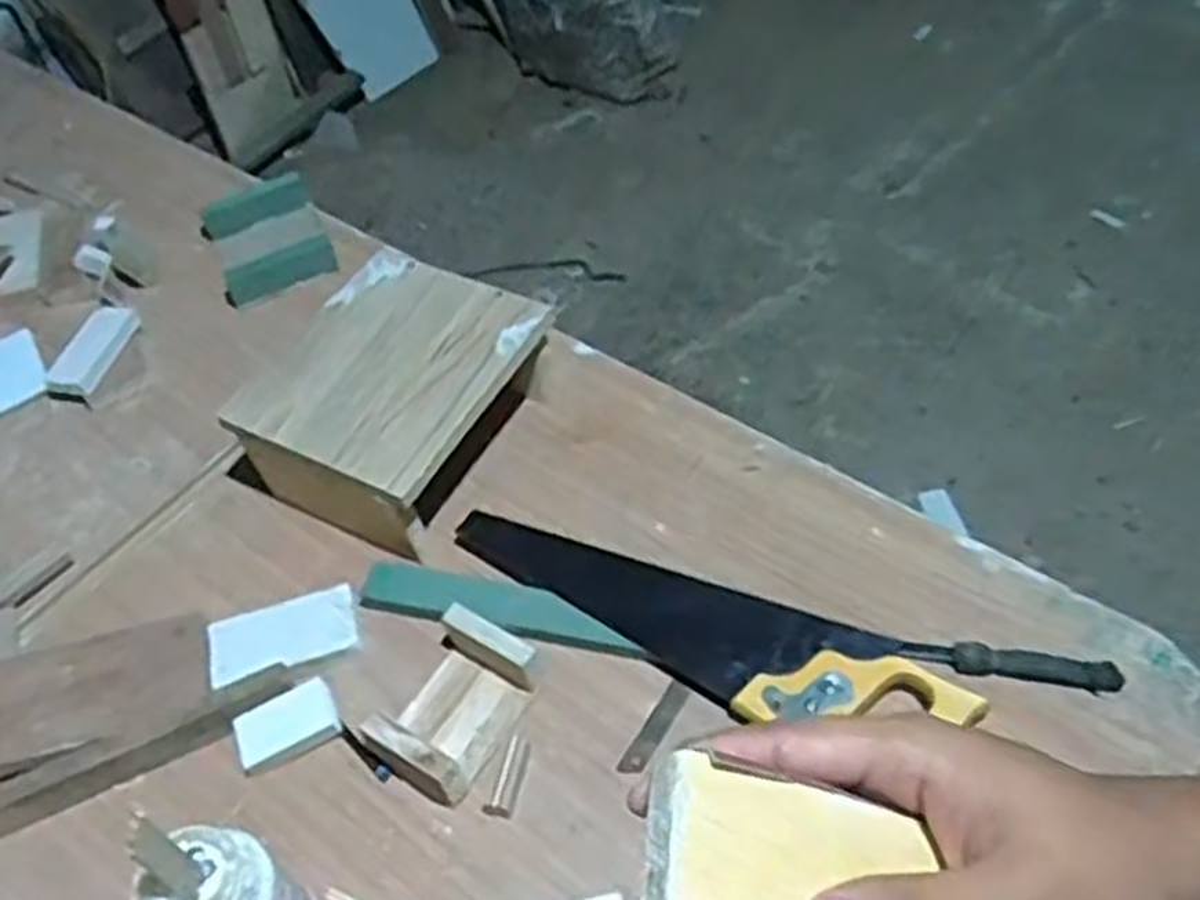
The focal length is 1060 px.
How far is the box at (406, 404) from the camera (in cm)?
92.8
